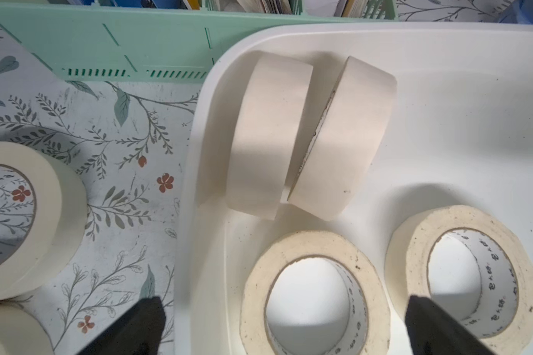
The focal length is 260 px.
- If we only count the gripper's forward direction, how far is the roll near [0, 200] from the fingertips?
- 0.133 meters
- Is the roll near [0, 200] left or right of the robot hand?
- left
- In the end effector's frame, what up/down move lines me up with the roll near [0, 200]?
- 0.046 meters down
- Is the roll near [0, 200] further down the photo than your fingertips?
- no
